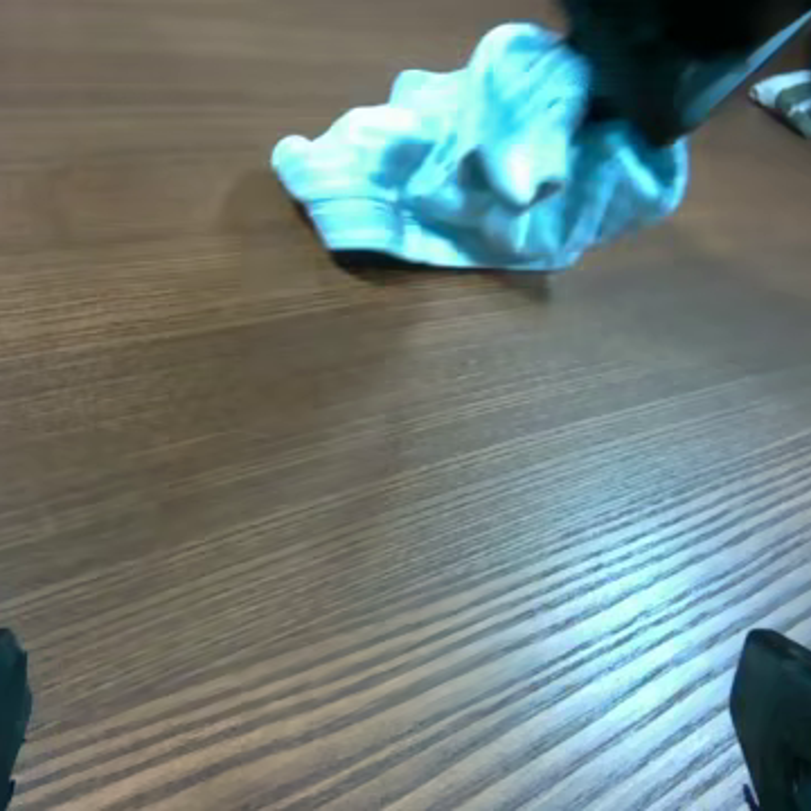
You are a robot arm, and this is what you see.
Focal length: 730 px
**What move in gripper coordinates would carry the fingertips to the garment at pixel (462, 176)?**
3.1cm to the right, 2.6cm up and 23.4cm forward

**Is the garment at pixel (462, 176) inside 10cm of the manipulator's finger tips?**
No

